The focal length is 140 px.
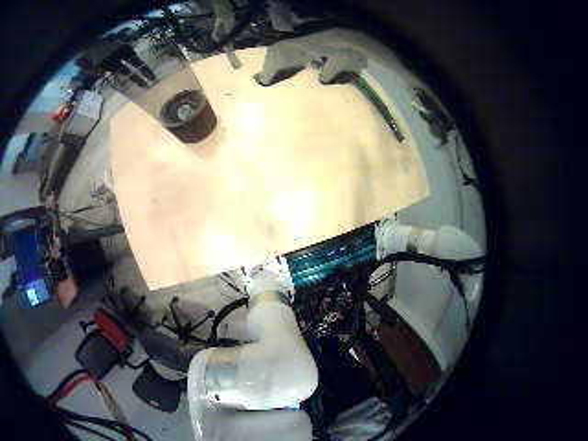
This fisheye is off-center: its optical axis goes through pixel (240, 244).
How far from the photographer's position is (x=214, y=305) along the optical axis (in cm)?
127.1

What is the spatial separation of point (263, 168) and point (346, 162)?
22.9 cm

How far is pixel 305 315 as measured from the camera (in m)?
0.447

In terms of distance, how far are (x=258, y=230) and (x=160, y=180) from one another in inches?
11.92

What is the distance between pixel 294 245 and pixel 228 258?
0.173 metres

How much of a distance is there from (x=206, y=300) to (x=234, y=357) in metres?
1.232

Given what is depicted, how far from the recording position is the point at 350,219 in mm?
299

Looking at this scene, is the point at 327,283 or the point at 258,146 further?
the point at 327,283

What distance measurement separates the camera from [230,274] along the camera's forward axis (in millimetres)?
1198

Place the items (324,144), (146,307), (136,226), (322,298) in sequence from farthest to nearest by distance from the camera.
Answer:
(146,307) > (322,298) > (136,226) > (324,144)

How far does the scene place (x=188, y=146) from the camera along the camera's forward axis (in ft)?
0.998

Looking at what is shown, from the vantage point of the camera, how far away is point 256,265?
1.290 ft

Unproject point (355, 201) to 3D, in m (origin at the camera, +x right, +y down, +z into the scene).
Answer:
(0.307, -0.115, 0.287)

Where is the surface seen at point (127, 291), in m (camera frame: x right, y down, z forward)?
(-1.419, 0.594, 1.381)

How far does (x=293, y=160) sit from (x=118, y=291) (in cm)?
225.6

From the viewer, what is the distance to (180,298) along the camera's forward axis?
1.296 m

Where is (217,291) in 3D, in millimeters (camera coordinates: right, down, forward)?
(-205, 436, 1232)

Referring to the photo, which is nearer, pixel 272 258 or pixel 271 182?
pixel 271 182

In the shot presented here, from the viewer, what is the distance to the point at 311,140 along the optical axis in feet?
0.883

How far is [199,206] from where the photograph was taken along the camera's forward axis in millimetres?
336

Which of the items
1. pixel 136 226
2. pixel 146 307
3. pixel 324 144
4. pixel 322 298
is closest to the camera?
pixel 324 144

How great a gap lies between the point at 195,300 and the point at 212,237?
3.794 ft
